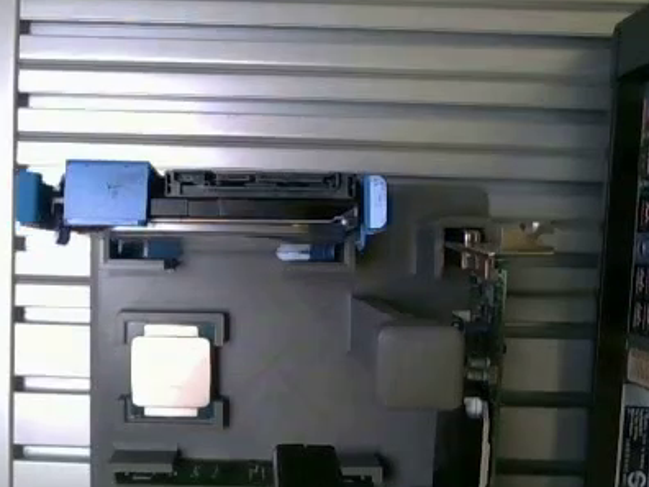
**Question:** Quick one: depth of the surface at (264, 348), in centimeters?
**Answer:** Maybe 35.0 centimeters.

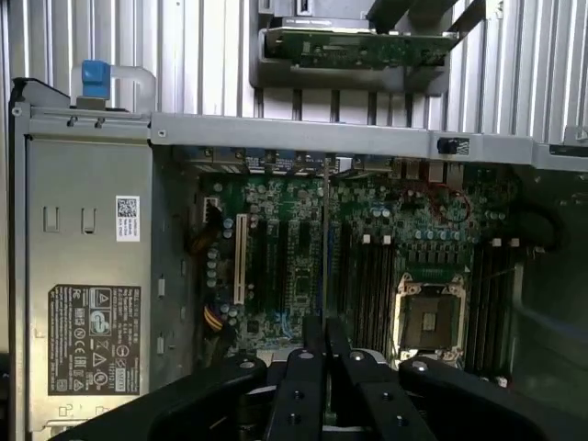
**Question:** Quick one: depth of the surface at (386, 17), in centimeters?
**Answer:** Maybe 34.1 centimeters.

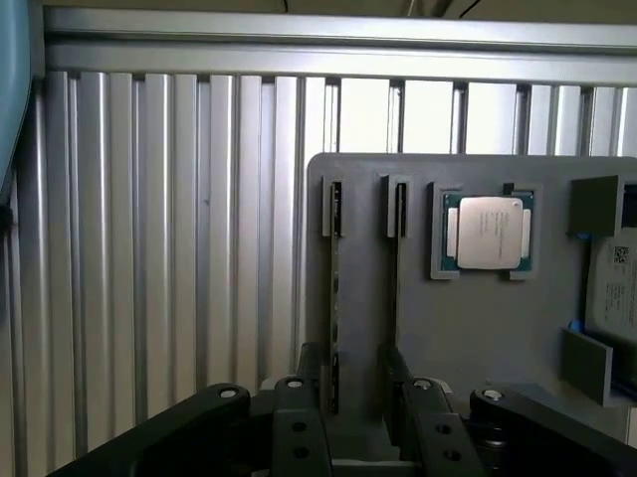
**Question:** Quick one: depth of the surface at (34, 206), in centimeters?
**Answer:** Maybe 24.6 centimeters.

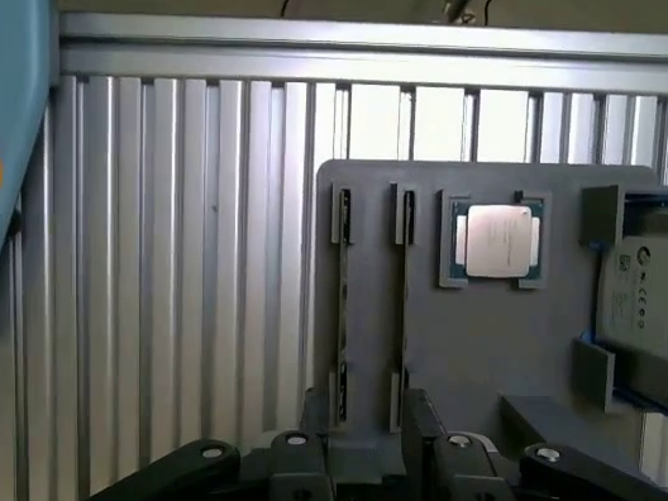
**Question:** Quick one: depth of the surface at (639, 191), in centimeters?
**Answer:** Maybe 26.8 centimeters.

